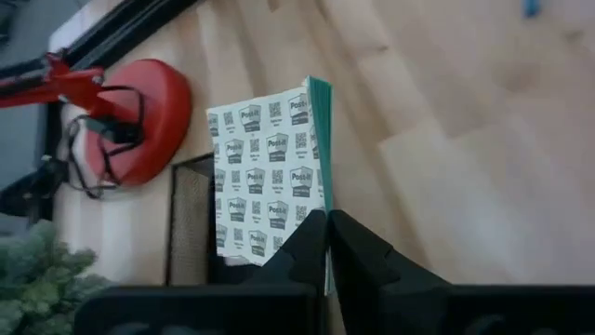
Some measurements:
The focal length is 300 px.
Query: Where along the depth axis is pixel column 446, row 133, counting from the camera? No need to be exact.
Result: 22 cm
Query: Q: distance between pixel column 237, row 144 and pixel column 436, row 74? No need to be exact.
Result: 18 cm
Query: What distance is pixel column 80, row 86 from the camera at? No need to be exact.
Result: 29 cm
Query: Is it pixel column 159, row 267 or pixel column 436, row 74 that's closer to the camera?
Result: pixel column 436, row 74
